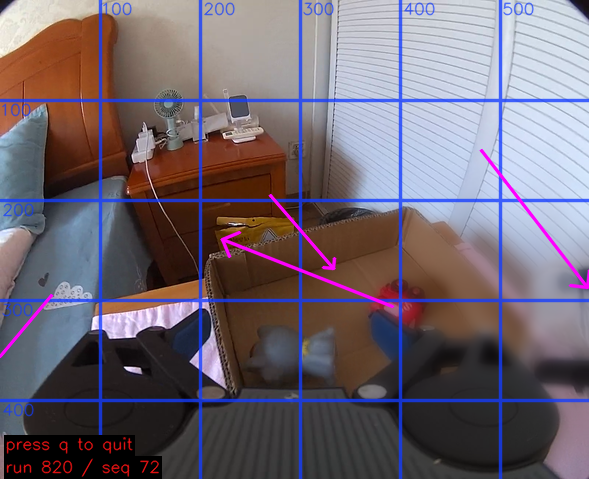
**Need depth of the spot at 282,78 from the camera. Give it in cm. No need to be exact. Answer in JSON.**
{"result_cm": 97}

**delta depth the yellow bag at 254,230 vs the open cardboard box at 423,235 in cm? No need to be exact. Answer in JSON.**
{"result_cm": 53}

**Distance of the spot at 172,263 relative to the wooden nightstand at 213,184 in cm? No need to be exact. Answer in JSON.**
{"result_cm": 32}

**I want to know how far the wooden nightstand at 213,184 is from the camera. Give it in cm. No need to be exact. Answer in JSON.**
{"result_cm": 75}

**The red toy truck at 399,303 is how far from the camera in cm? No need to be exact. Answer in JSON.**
{"result_cm": 24}

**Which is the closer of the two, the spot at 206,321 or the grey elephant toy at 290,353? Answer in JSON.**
{"result": "spot at 206,321"}

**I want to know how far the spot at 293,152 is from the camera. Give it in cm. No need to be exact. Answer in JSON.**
{"result_cm": 122}

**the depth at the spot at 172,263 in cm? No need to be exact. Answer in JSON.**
{"result_cm": 87}

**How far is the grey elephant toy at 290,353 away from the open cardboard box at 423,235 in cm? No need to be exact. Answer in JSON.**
{"result_cm": 21}

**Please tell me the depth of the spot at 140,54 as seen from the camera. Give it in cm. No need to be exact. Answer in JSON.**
{"result_cm": 69}

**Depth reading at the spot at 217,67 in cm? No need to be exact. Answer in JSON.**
{"result_cm": 85}

